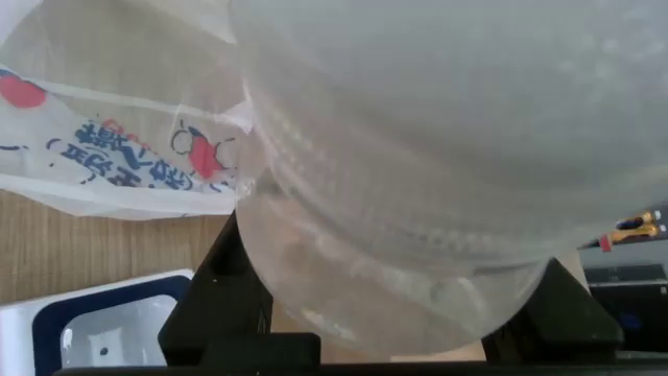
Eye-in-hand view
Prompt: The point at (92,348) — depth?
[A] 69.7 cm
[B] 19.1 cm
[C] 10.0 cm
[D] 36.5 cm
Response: B

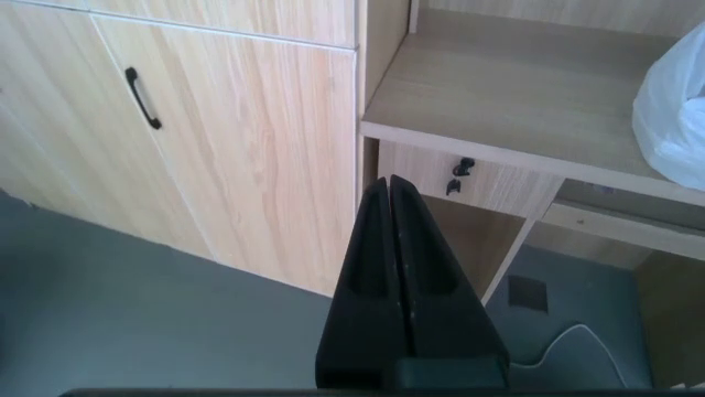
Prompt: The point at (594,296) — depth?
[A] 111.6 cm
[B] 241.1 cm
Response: A

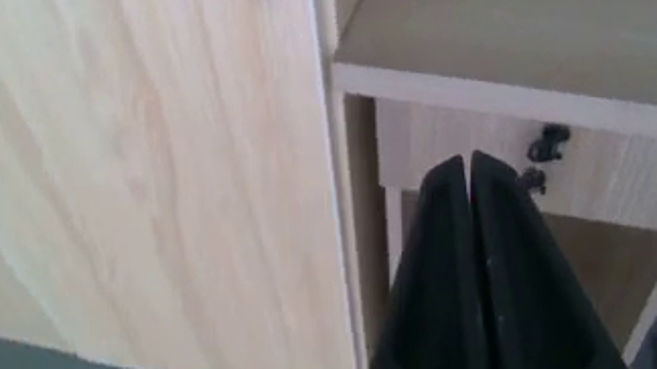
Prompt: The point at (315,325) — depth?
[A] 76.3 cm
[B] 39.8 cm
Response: A

